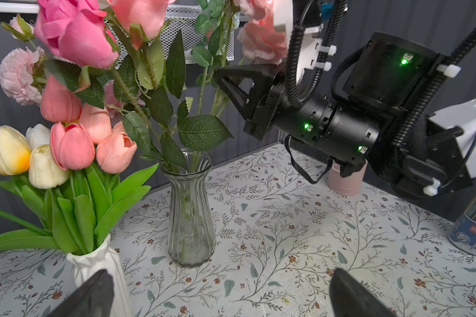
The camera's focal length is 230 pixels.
The distance separating the green stem at (47, 233) from the fingertips is 24.9 cm.
To center on the white vase, the arm must translate left.
